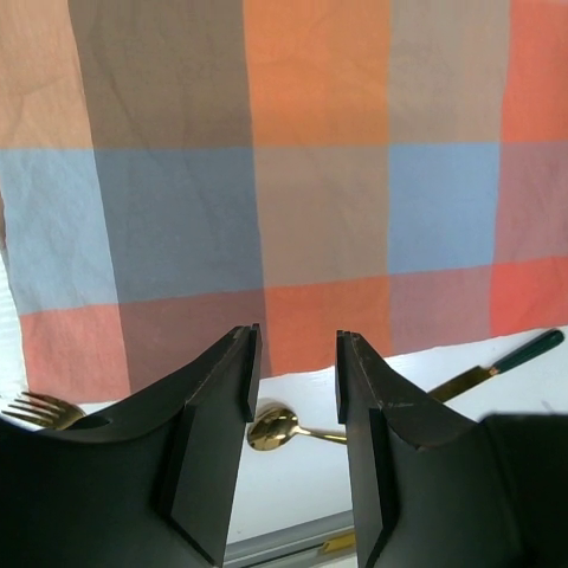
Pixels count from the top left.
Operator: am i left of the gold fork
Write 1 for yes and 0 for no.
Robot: 0
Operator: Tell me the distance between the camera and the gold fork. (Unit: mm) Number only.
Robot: 315
